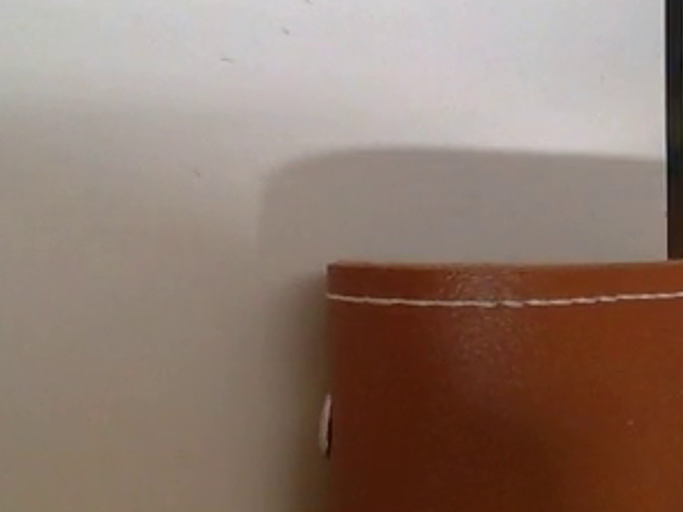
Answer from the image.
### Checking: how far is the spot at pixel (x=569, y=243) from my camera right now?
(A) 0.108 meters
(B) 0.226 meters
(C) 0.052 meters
(A)

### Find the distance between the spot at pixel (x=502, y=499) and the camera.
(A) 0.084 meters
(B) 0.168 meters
(A)

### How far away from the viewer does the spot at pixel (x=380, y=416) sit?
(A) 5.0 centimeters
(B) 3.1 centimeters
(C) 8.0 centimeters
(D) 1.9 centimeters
(C)

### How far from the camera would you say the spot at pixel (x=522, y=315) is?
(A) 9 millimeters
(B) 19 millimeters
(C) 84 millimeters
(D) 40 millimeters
(C)

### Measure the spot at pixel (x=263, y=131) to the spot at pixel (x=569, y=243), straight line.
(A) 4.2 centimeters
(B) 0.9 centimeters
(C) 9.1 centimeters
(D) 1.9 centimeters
(A)

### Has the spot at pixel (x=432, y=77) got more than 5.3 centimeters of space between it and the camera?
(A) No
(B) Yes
(B)

